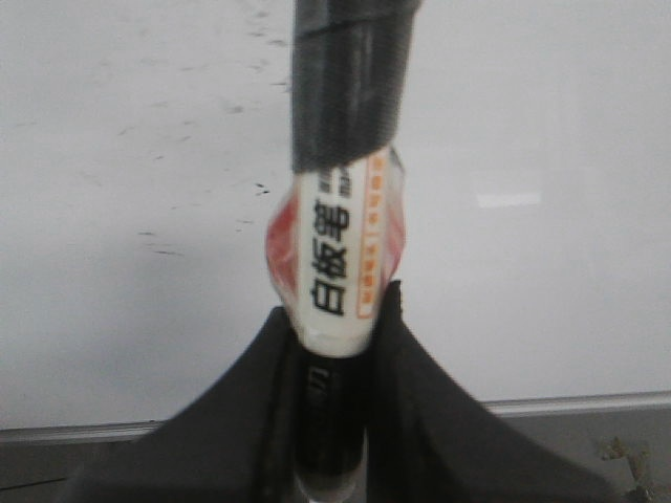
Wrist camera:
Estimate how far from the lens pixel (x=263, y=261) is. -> 25.9 cm.
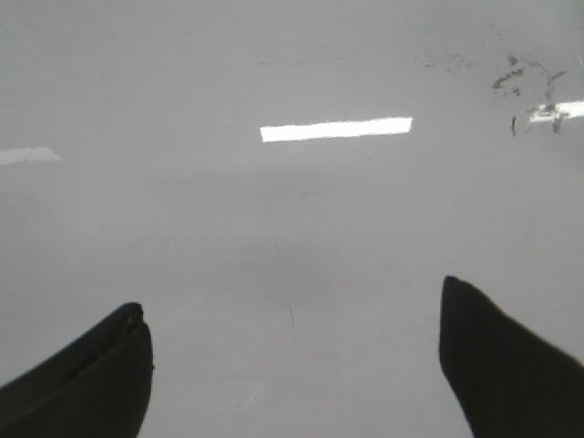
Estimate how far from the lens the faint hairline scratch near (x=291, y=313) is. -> 34.0 cm.
